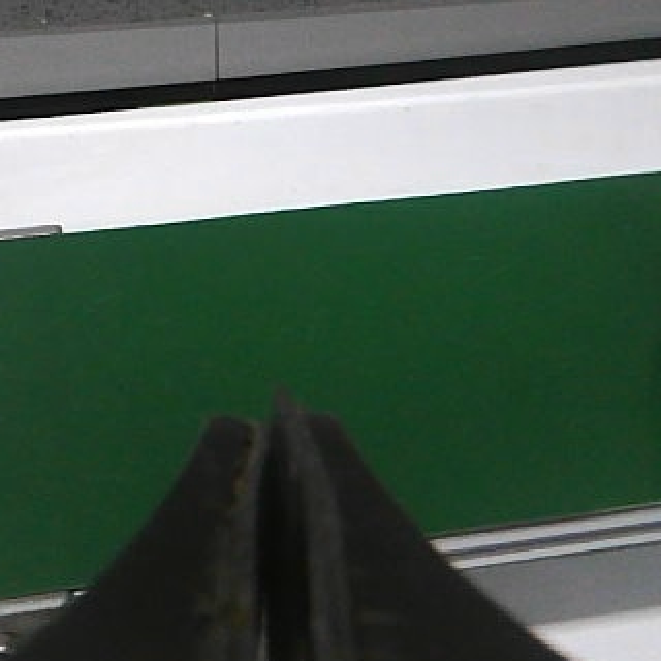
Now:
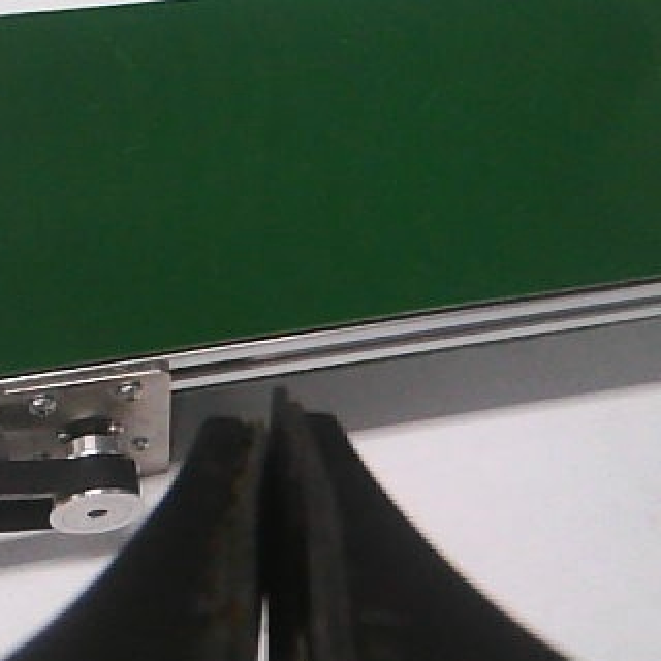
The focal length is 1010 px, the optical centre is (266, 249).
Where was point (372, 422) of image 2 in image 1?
hidden
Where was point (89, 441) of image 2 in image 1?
hidden
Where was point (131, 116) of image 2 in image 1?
[217, 323]
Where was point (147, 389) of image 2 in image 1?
hidden
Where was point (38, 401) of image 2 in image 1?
hidden
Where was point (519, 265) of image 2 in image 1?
[598, 477]
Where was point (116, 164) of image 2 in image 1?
[204, 370]
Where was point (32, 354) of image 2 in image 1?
hidden
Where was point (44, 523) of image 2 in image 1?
out of view
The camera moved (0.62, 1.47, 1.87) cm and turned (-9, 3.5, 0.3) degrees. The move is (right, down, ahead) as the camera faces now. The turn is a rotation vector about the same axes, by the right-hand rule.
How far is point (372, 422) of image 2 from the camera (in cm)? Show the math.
In image 1: hidden, so can't triangulate
Estimated depth ≈ 35.5 cm
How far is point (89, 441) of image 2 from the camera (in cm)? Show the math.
In image 1: hidden, so can't triangulate
Estimated depth ≈ 29.8 cm
